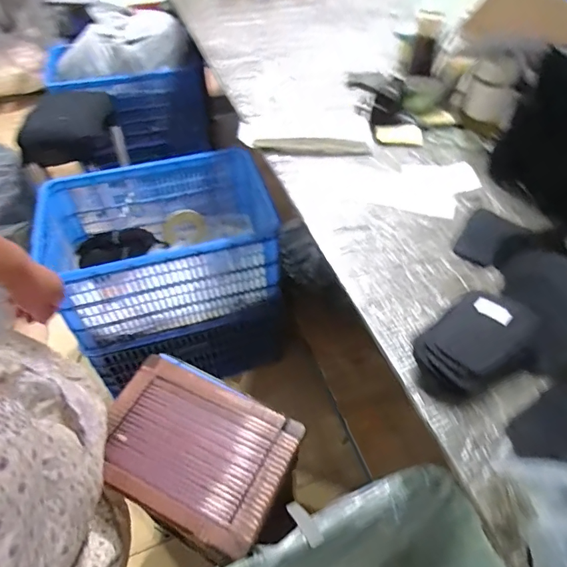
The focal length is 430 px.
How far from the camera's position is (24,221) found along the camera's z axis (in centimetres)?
172.5

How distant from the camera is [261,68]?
1.21 meters

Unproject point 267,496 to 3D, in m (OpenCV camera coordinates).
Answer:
(-0.025, 0.331, 0.674)

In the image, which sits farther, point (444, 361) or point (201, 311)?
point (201, 311)

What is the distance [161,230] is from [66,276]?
18.04 inches

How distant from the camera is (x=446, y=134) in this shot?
1002 millimetres

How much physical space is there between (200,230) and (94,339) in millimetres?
475

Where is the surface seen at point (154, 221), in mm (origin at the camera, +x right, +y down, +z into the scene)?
(-409, -195, 1374)

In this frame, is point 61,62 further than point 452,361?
Yes

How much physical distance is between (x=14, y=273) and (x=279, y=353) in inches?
35.99

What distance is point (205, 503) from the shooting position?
0.66 metres

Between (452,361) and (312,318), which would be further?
(312,318)

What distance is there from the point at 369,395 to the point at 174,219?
803 millimetres

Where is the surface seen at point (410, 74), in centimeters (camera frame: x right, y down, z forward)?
(31.8, -52.4, 108.7)

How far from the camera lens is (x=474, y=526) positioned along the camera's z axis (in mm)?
588

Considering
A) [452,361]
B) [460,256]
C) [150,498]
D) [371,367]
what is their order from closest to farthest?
[452,361]
[150,498]
[460,256]
[371,367]

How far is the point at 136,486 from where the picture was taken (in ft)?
2.23

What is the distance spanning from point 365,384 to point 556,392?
719mm

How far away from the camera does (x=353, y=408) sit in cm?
121.7

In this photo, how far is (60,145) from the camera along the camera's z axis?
1430 mm

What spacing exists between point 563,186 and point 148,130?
1582 mm

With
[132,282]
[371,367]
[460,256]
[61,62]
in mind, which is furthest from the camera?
[61,62]

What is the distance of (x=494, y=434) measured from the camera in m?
0.52
